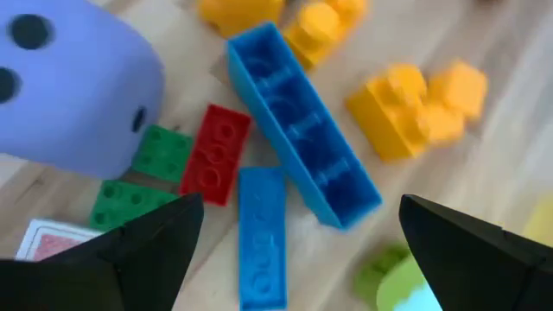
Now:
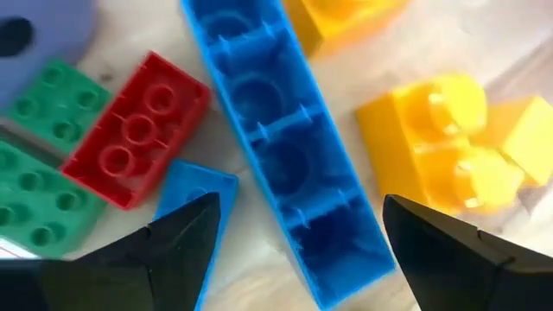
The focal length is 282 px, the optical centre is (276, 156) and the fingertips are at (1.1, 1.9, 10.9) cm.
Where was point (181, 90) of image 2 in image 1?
[236, 122]
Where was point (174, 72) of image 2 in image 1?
[230, 113]
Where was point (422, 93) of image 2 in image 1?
[385, 82]
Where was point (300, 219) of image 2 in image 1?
[322, 181]
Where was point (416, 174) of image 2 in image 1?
[395, 132]
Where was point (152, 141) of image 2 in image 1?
[227, 158]
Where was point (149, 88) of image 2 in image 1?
[216, 127]
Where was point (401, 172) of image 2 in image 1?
[385, 133]
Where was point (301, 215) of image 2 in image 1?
[323, 178]
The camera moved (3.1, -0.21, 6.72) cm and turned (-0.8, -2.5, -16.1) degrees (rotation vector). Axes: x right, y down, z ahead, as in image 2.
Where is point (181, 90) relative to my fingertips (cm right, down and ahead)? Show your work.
In image 1: (236, 122)
Lens distortion: small
Corrected for the turn = (236, 122) rotated by (0.8, 2.5, 16.1) degrees = (260, 110)
Parallax in x = 260 − 181 = 79 px
Pixels from centre = 260 − 276 = -16 px
Depth = (focal length × move right − pixels from centre × move ahead) / parallax = (282 × 3.1 − (-16) × 6.72) / 79 = (874.2 − (-107.52)) / 79 = 981.72 / 79 = 12.4 cm
Right of the camera = (x − centre x) × depth / focal length = (181 − 276) × 12.4 / 282 = -4.2 cm
Down from the camera = (y − centre y) × depth / focal length = (90 − 156) × 12.4 / 282 = -2.9 cm
Offset = (right, down, depth) − fingertips = (-4.2, -2.9, 12.4) − (1.1, 1.9, 10.9) = (-5.3, -4.8, 1.5) cm
Would closing now pinch that exact spot? no
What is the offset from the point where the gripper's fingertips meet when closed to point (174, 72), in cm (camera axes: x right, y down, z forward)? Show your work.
In image 1: (230, 113)
Lens distortion: small
Corrected for the turn = (230, 113) rotated by (0.8, 2.5, 16.1) degrees = (256, 100)
Parallax in x = 256 − 174 = 82 px
Pixels from centre = 256 − 276 = -20 px
Depth = (focal length × move right − pixels from centre × move ahead) / parallax = (282 × 3.1 − (-20) × 6.72) / 82 = (874.2 − (-134.4)) / 82 = 1008.6 / 82 = 12.3 cm
Right of the camera = (x − centre x) × depth / focal length = (174 − 276) × 12.3 / 282 = -4.4 cm
Down from the camera = (y − centre y) × depth / focal length = (72 − 156) × 12.3 / 282 = -3.7 cm
Offset = (right, down, depth) − fingertips = (-4.4, -3.7, 12.3) − (1.1, 1.9, 10.9) = (-5.5, -5.6, 1.4) cm
Would closing now pinch that exact spot? no
